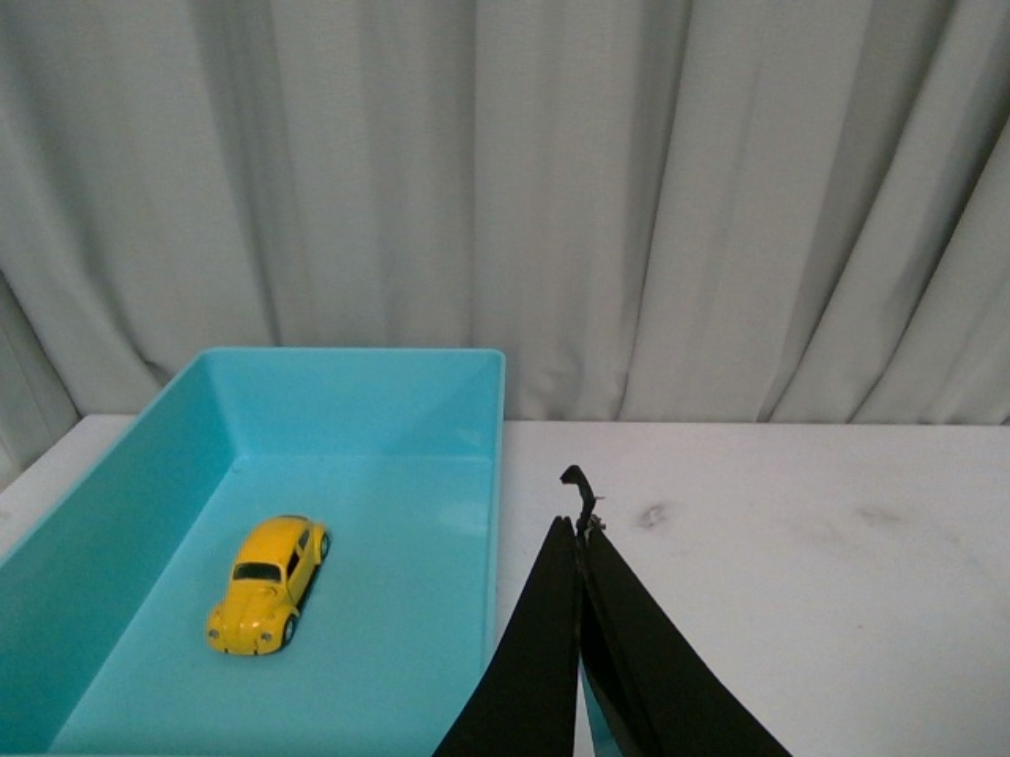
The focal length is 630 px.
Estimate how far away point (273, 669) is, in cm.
36.7
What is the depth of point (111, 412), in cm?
59.7
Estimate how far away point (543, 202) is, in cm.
46.1
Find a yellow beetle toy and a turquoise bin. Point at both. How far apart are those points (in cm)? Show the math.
Yellow beetle toy: at (267, 587), depth ≈ 36.6 cm
Turquoise bin: at (474, 475), depth ≈ 51.9 cm
Offset across the image ≈ 12.2 cm
Depth offset = 51.9 - 36.6 = 15.3 cm
Distance = √(offset across the image² + depth offset²) = √(12.2² + 15.3²) = 19.6 cm
